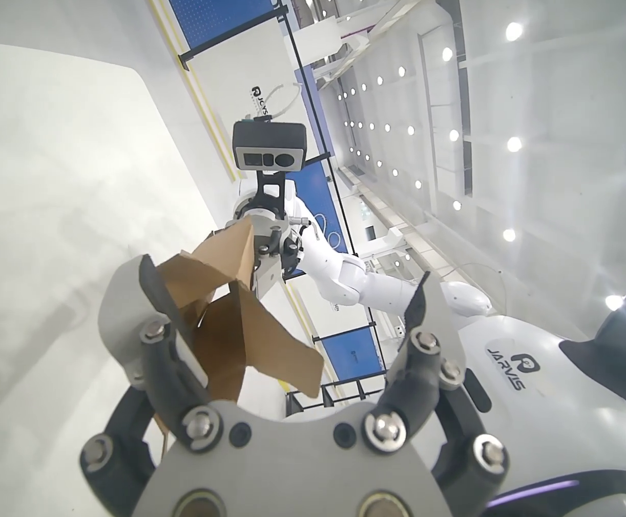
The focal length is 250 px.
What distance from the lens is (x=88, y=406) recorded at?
0.753ft

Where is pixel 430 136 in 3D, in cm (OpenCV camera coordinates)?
(238.1, -248.4, 507.2)

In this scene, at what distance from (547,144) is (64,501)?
15.629ft

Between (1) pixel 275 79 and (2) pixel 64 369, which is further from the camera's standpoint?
(1) pixel 275 79

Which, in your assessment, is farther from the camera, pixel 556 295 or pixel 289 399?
pixel 556 295

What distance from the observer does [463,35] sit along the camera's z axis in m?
3.67

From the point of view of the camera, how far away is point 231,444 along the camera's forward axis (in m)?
0.05

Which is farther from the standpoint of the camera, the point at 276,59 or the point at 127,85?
the point at 276,59

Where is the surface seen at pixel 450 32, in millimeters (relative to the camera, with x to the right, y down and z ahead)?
(2230, -3650, 3861)

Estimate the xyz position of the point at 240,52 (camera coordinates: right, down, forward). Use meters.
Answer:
(-0.735, -2.108, 2.398)

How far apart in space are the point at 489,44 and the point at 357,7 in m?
2.84

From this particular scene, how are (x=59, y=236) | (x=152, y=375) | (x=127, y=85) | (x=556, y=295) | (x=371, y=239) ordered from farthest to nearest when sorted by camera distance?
1. (x=371, y=239)
2. (x=556, y=295)
3. (x=127, y=85)
4. (x=59, y=236)
5. (x=152, y=375)

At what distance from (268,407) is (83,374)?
212.0 centimetres

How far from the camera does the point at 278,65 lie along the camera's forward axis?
2.47 meters

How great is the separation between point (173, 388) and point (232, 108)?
3.22 metres

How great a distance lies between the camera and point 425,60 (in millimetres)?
4532

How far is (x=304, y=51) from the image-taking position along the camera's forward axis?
396.1 centimetres

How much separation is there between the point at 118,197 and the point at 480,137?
517.9 cm

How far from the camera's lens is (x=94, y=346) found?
257 mm

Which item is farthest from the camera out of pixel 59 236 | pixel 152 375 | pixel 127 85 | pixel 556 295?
pixel 556 295

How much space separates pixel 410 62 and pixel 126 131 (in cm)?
616.8

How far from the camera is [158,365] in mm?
62

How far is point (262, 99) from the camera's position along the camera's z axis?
261.5cm
